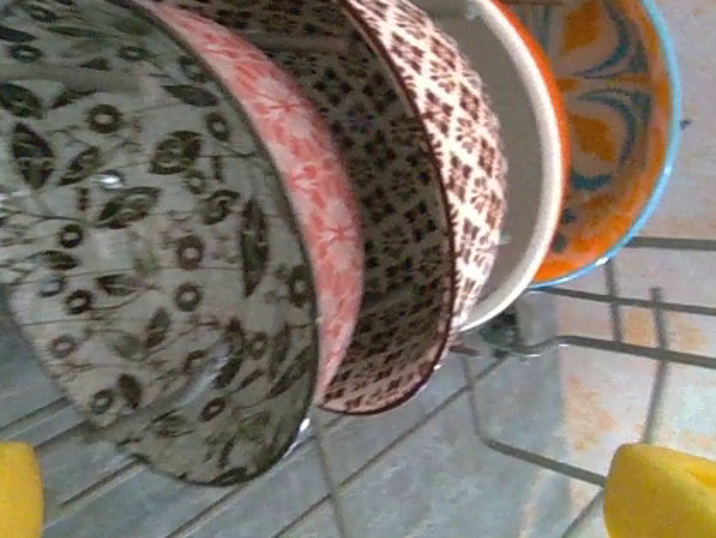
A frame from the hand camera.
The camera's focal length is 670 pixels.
Question: which one is more distant point (369, 439) or point (622, 155)
Format: JSON
Answer: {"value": "point (369, 439)"}

Question: Please compute the straight-line distance between point (519, 350) and point (304, 137). Answer in cm. Roughly is fine. Format: JSON
Answer: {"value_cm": 24}

Question: Find the distance between point (182, 400) and point (257, 386). Answer in cm. Roughly is fine. Format: JSON
Answer: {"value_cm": 2}

Question: Point (144, 377) is less than 25 cm from camera, true? Format: JSON
Answer: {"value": true}

